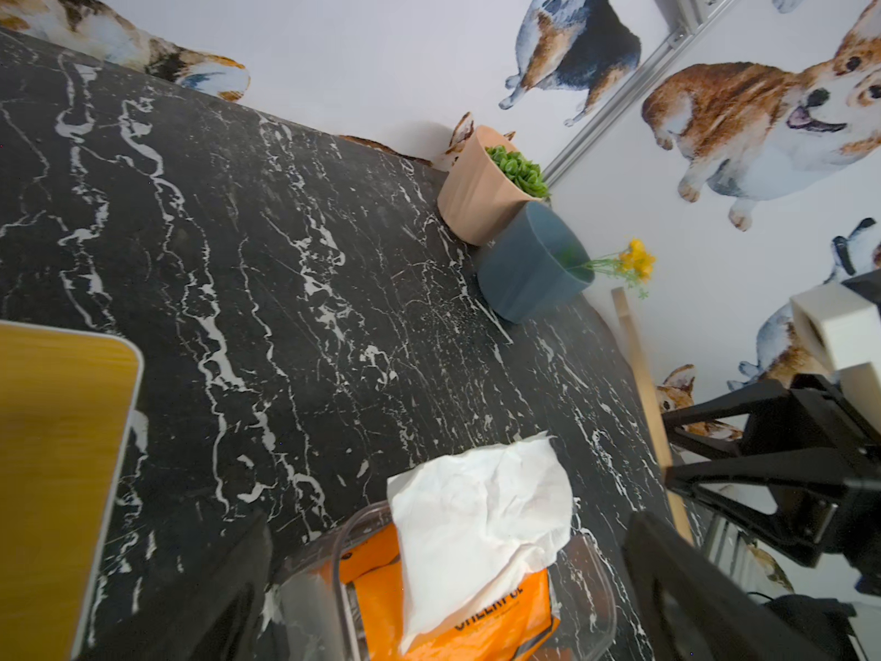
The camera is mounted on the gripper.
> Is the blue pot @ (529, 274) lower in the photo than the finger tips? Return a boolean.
False.
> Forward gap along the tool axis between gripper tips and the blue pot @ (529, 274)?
About 387 mm.
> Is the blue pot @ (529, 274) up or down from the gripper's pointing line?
Down.
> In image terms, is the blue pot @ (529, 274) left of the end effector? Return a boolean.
False
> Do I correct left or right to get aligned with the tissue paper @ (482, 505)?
Right.
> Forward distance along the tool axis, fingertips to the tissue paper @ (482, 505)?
About 82 mm.
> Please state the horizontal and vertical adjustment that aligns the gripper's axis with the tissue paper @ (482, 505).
16 mm to the right, 95 mm down.
